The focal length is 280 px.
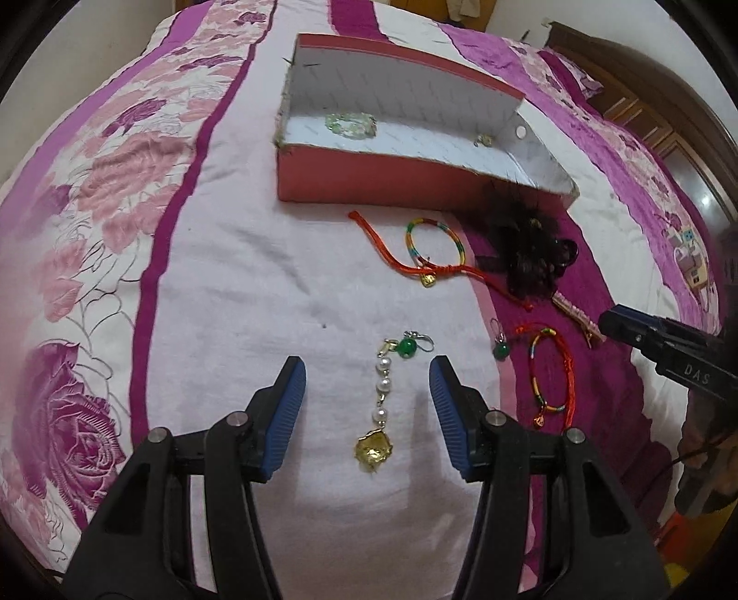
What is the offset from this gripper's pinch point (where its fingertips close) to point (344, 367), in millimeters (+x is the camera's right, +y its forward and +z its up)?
(-9, 5, -1)

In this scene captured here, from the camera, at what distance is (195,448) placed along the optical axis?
64 millimetres

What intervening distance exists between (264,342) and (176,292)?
0.060 metres

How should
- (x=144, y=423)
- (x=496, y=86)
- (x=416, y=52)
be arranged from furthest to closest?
(x=496, y=86), (x=416, y=52), (x=144, y=423)

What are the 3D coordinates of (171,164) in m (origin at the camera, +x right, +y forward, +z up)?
(-0.166, 0.182, 0.112)

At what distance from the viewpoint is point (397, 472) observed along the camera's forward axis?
0.379ft

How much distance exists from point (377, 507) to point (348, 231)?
156 mm

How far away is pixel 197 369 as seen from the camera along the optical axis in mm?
118

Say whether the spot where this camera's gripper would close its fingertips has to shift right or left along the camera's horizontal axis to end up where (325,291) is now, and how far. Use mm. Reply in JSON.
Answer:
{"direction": "left", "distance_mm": 21}

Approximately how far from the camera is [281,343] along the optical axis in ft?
0.440

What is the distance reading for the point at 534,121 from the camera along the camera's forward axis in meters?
0.412

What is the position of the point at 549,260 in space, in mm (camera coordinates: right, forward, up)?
(129, 166, 24)

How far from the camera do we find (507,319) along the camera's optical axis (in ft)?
0.546

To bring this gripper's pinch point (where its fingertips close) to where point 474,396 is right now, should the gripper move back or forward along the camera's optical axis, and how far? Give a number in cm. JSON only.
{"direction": "back", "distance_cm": 4.3}

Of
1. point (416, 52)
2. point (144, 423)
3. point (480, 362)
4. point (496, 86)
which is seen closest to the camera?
point (144, 423)

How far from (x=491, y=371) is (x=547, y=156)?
0.257m

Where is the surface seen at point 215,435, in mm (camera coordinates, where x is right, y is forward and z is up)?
(-42, 65, -40)

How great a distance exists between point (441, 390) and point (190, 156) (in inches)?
9.98

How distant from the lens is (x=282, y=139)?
0.466 feet

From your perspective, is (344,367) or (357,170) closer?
(344,367)

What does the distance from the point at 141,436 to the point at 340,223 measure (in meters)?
0.171

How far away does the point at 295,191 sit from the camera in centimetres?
16.9

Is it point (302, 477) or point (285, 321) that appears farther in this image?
point (285, 321)

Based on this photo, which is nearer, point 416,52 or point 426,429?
point 426,429

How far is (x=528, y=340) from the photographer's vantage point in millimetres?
161

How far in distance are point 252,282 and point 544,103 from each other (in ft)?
3.006

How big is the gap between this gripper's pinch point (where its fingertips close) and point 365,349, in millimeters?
13
